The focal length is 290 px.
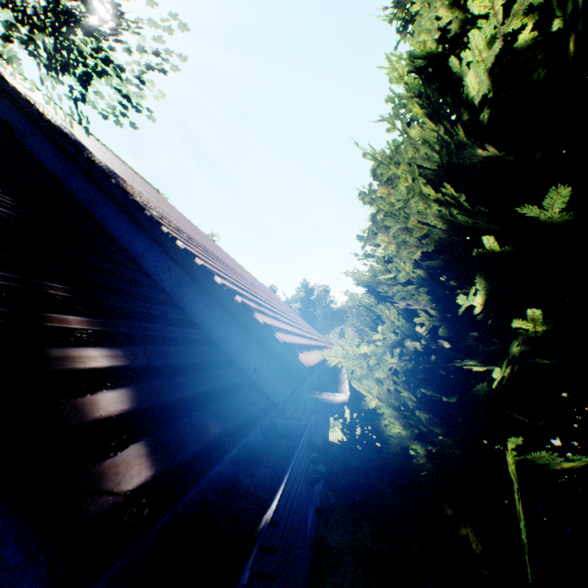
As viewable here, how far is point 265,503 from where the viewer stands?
1095mm

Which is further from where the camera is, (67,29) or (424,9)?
(424,9)

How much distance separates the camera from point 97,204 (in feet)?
7.63

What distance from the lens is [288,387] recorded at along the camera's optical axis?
1.84 meters

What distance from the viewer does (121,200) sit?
2188mm

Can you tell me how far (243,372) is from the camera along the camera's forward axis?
187 centimetres

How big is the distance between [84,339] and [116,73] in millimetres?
4551

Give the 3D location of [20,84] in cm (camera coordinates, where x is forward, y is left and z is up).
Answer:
(327, 304, 232)

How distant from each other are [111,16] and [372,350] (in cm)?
459

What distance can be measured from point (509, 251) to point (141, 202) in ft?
9.82

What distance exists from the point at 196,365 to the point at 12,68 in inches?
263

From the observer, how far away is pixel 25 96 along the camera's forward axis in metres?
2.54

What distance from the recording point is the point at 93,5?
9.52ft

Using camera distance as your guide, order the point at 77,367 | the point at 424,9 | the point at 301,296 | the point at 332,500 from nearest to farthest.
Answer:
the point at 77,367, the point at 424,9, the point at 332,500, the point at 301,296

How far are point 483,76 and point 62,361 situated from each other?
4.18 meters

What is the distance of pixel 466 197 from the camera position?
301 cm

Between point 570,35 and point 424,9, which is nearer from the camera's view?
point 570,35

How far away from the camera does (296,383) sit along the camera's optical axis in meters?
1.76

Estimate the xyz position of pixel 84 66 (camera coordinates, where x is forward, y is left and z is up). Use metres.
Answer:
(3.39, 2.42, 2.62)

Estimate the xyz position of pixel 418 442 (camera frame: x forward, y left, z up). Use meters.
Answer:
(2.37, -1.00, -1.20)

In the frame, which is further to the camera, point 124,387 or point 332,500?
point 332,500

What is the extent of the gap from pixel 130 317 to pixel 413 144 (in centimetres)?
335

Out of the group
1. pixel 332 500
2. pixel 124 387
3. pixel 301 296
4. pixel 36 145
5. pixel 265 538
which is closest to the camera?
pixel 124 387
